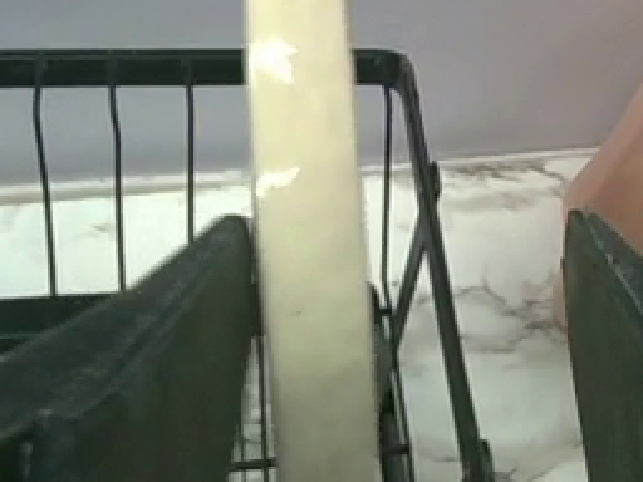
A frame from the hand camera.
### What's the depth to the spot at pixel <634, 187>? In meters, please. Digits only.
0.441

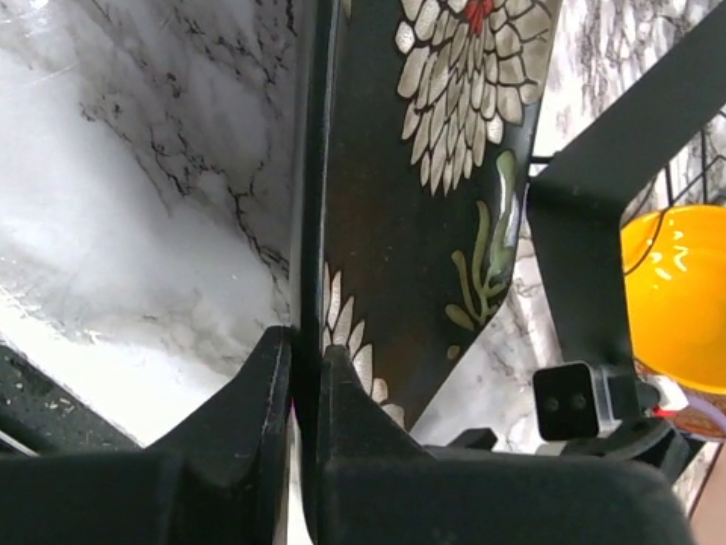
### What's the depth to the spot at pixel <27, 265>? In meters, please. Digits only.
0.190

